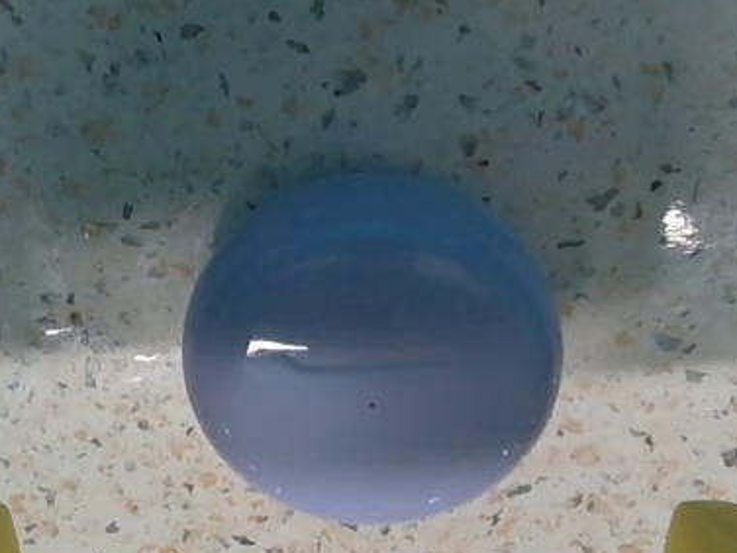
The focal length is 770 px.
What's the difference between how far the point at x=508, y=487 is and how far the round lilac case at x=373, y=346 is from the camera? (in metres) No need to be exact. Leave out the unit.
0.03
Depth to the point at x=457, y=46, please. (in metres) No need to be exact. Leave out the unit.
0.10
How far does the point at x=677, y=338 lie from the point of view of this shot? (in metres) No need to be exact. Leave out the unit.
0.11
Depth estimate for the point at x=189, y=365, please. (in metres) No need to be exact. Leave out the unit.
0.10
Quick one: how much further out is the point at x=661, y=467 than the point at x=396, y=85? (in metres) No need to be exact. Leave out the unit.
0.03
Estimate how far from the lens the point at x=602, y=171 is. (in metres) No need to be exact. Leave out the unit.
0.10
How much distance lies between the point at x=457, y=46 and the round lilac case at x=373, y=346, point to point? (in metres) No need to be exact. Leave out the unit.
0.04
